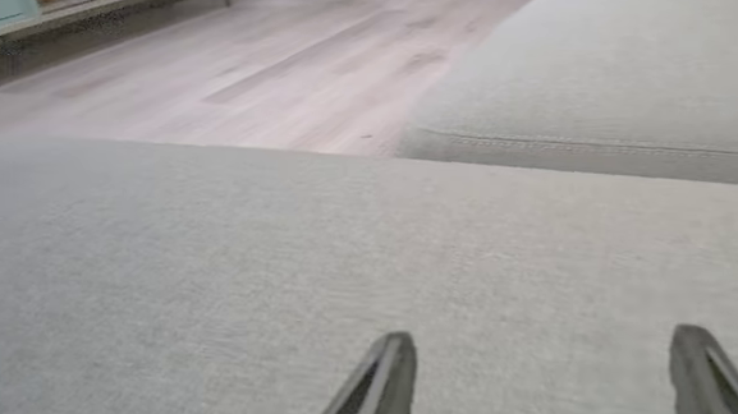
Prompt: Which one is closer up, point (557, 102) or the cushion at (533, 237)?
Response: The cushion at (533, 237)

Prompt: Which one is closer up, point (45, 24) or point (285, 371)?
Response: Point (285, 371)

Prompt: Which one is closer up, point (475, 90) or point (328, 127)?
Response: Point (475, 90)

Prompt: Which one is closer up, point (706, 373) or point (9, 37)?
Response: Point (706, 373)

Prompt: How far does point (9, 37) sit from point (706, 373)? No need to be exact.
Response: 310 centimeters

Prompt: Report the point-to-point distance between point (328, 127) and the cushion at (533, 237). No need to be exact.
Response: 141 centimeters

